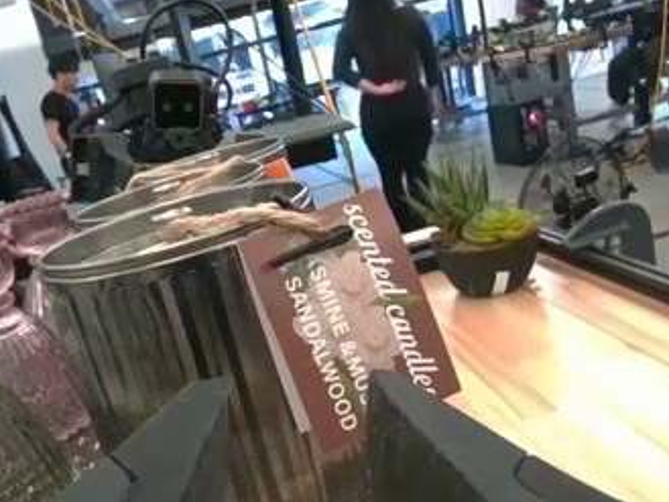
The gripper must shift which way to line up with the silver holder @ column 202, row 342, left or right? Answer: Left.
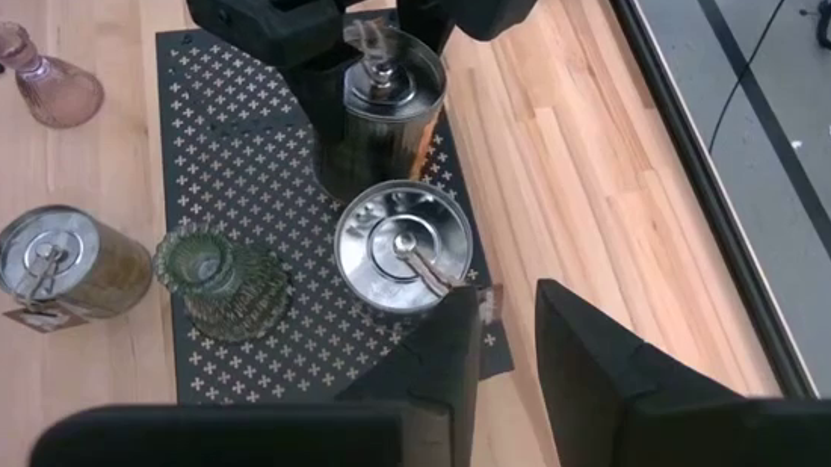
The gripper must shift which way to line up with the silver tin @ column 379, row 109, left or right? Answer: Left.
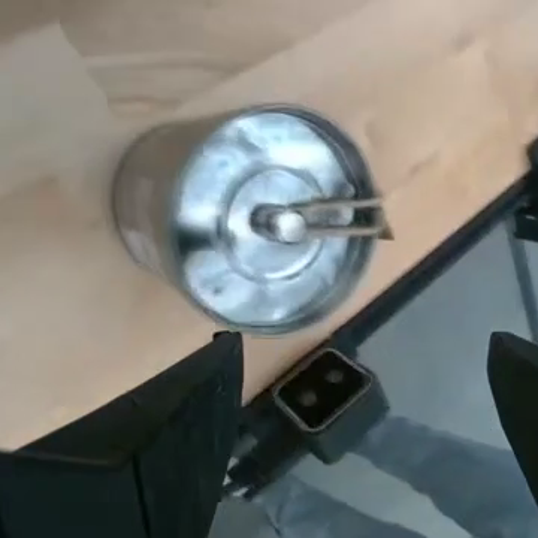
The gripper must shift which way to line up with the shiny silver metal candle holder @ column 250, row 212, left or right? Answer: Left.
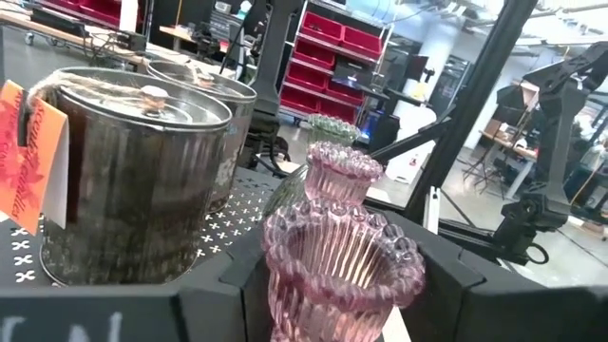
The gripper must shift which way to line up with the orange tag @ column 27, row 156, left or right? Answer: Left.
